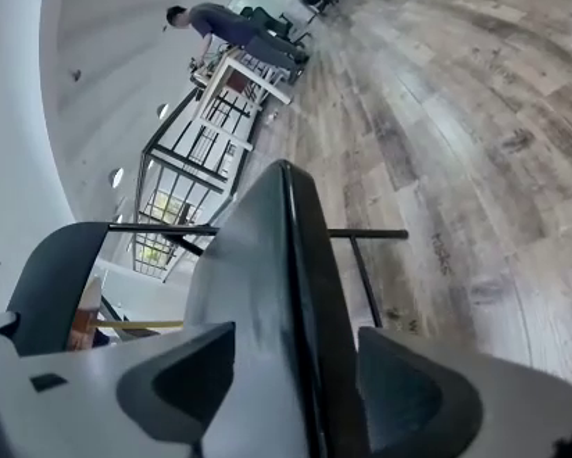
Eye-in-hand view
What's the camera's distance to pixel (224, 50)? ~185.9 centimetres
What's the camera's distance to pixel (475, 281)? ~32.1 centimetres
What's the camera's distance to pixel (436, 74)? ~53.8 centimetres
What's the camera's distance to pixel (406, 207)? ~51.7 centimetres
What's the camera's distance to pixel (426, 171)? ~49.3 centimetres
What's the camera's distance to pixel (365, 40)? ~108.7 centimetres
